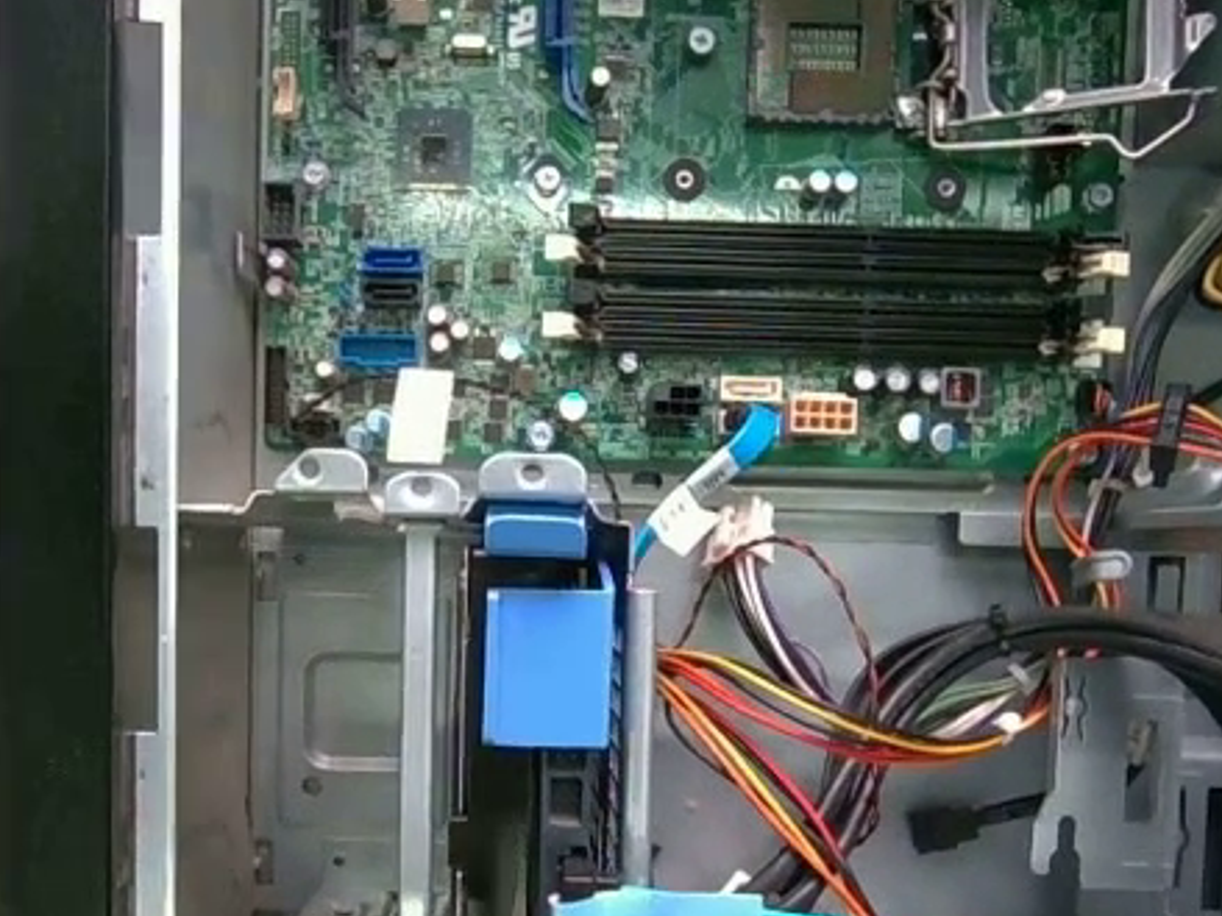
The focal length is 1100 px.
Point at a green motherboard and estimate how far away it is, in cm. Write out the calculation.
Position in the image: (477, 87)
Edges: (266, 189), (1115, 207)
Apparent span = sqrt((1115 - 266)^2 + (207 - 189)^2) = 849 px
Real span ≈ 24.0 cm
Depth = focal length * real span / apparent span = 1100 * 24.0 / 849 = 31.1 cm
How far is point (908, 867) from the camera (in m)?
0.34
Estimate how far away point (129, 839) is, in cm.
17.1
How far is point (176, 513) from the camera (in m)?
0.17
